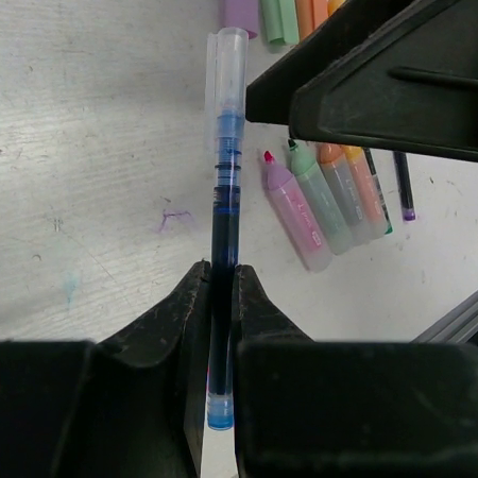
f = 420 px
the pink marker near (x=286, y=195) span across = 2.3 cm
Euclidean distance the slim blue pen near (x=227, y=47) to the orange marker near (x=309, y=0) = 20.4 cm
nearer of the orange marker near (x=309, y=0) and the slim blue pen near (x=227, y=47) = The slim blue pen
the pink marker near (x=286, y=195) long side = 10.1 cm
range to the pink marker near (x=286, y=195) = 30.1 cm
